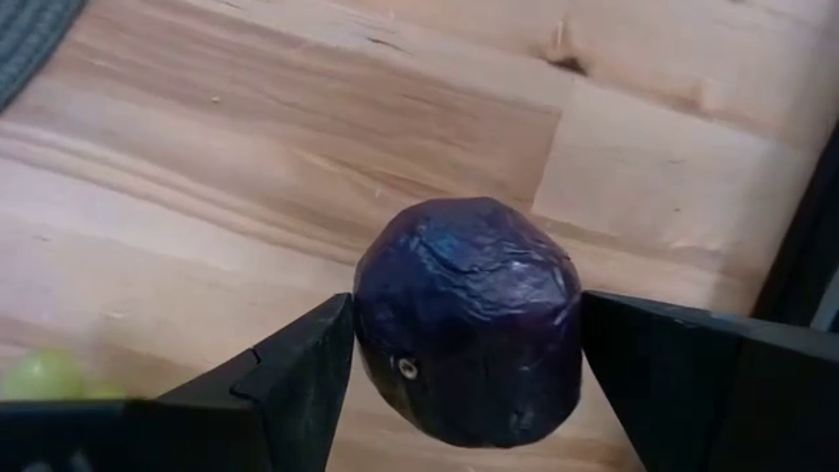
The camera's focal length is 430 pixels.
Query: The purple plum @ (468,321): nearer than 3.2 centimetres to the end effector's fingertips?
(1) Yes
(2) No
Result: 1
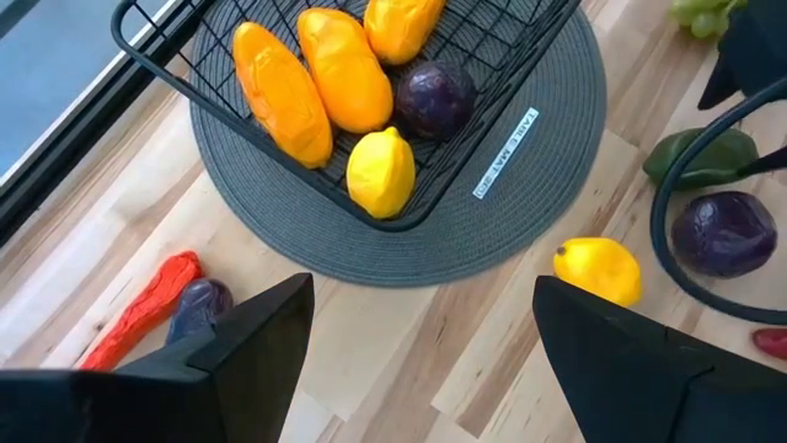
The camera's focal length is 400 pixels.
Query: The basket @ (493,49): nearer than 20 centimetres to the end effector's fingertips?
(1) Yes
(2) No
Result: 2
